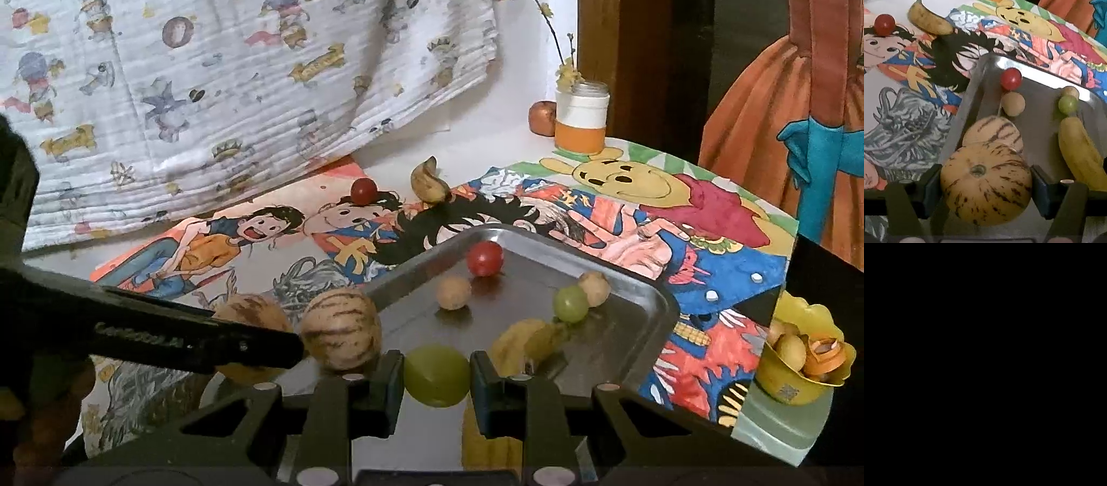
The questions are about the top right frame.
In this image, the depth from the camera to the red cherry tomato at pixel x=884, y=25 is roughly 310 mm.
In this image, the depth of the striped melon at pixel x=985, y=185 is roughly 120 mm.
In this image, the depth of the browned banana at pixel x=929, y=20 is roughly 350 mm.
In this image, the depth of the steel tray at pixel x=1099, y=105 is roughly 354 mm.
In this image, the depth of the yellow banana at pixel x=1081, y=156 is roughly 238 mm.
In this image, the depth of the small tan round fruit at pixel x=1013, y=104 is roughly 279 mm.
